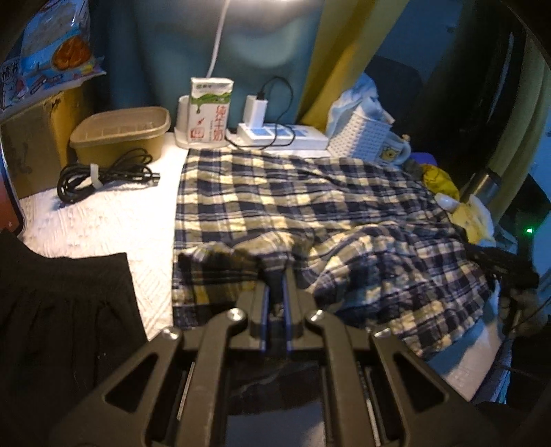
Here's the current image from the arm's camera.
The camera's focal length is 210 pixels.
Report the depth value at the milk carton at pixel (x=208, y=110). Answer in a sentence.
Judging by eye, the milk carton at pixel (x=208, y=110) is 11.1 inches from the camera.
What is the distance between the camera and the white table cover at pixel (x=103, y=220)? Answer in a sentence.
From the viewpoint of this photo, the white table cover at pixel (x=103, y=220) is 7.1 inches away.
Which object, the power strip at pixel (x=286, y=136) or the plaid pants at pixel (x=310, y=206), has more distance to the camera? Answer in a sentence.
For the power strip at pixel (x=286, y=136) versus the plaid pants at pixel (x=310, y=206), the deeper object is the power strip.
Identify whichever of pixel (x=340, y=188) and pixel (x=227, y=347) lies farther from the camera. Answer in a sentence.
Comparing pixel (x=227, y=347) and pixel (x=340, y=188), the more distant object is pixel (x=340, y=188).
